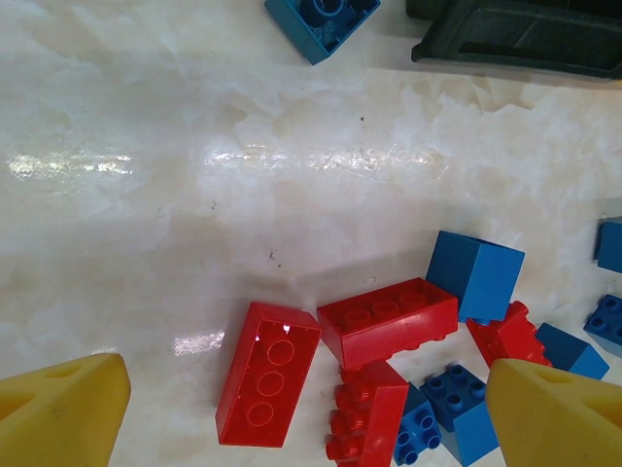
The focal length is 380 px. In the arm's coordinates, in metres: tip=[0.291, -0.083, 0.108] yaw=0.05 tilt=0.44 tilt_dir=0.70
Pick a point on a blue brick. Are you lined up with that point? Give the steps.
Blue brick: pixel (476, 269)
Where the gripper would land: (237, 271)
Error right in the image: about 0.112 m
Error up in the image: about -0.001 m
Image right, in the arm's axes = (cos(yaw), sin(yaw)) = (cos(0.05), sin(0.05)) = (0.999, 0.050)
Image up, in the arm's axes = (-sin(yaw), cos(yaw)) = (-0.050, 0.999)
Move = error right * image right + error up * image up = 0.112 * (0.999, 0.050) + (-0.001) * (-0.050, 0.999) = (0.112, 0.005) m
Goal = tip + move = (0.291, -0.083) + (0.112, 0.005) = (0.403, -0.078) m
Distance to move = sqrt(0.112^2 + 0.005^2) = 0.112 m
Lined up (within 0.02 m)? 0.112 >= 0.02, so no
